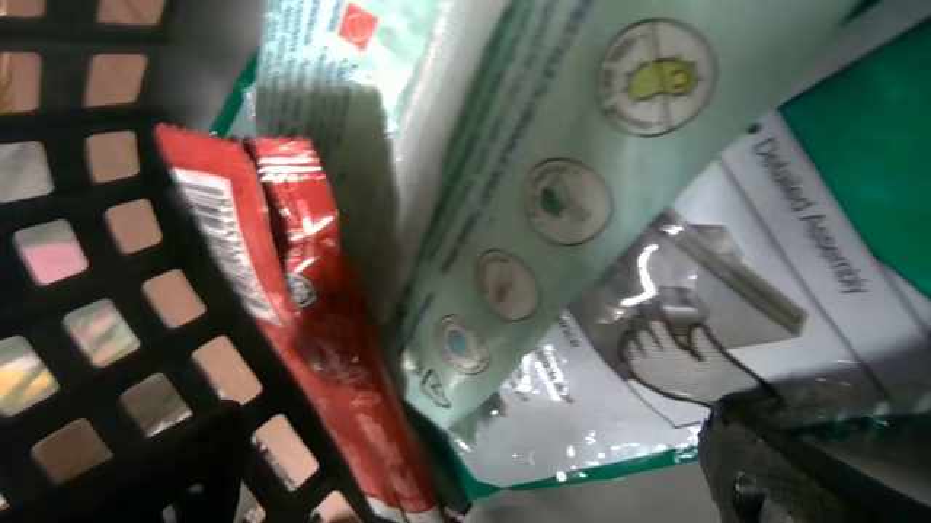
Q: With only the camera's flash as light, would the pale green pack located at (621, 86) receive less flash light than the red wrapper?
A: No
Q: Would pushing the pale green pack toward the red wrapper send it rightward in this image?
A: No
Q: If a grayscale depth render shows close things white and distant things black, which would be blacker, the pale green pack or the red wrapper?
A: The red wrapper
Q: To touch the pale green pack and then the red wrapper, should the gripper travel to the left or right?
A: Left
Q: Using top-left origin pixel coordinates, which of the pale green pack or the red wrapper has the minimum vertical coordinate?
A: The pale green pack
